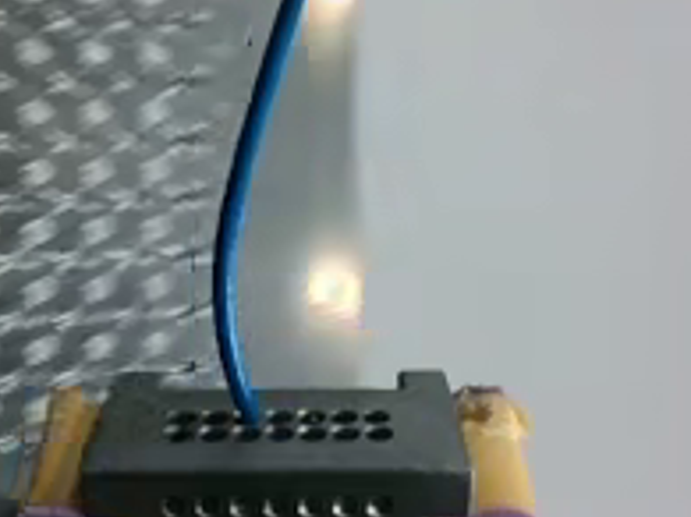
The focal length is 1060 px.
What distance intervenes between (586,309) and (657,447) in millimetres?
66

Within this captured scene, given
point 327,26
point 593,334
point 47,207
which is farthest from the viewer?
point 593,334

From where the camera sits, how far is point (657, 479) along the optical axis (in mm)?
447

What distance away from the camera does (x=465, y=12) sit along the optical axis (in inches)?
16.27

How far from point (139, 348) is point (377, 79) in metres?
0.134

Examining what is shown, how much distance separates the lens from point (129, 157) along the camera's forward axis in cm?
36.0

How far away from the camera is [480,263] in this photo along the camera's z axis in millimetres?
420

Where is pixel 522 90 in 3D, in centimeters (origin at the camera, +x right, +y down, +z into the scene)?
(6.8, -6.5, 42.2)

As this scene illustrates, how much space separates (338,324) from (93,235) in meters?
0.092

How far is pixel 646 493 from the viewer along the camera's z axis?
446 mm

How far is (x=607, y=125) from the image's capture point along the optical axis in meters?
0.433

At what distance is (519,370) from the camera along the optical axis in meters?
0.427

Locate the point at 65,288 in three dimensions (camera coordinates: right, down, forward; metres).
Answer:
(-0.095, 0.010, 0.355)

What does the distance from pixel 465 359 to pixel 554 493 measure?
0.068 metres

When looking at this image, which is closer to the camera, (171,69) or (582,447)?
(171,69)

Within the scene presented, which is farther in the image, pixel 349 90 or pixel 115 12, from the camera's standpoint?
pixel 349 90

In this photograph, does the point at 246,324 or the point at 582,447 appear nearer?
the point at 246,324

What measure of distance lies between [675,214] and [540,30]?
0.093 meters

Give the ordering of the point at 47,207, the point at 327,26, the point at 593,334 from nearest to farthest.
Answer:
the point at 47,207
the point at 327,26
the point at 593,334

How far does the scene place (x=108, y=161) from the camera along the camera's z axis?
0.358 metres

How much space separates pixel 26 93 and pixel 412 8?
14.8 centimetres

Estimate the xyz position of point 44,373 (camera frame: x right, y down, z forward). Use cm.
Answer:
(-10.2, 3.9, 35.4)

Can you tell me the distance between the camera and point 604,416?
0.439 m
